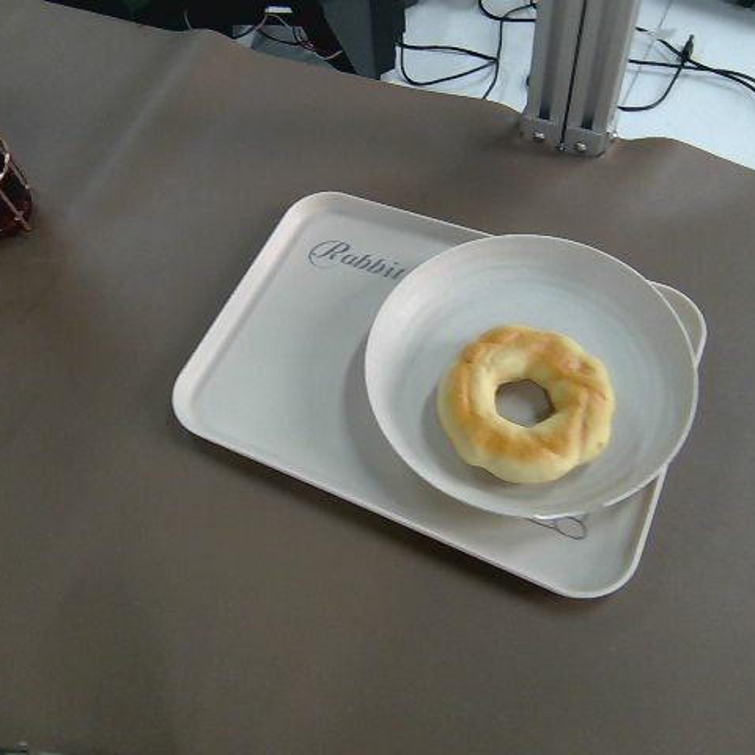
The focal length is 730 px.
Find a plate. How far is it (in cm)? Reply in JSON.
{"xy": [538, 282], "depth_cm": 49.9}
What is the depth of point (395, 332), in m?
0.49
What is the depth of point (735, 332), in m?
0.47
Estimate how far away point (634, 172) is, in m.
0.55
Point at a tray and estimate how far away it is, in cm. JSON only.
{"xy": [269, 386], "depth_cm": 49.4}
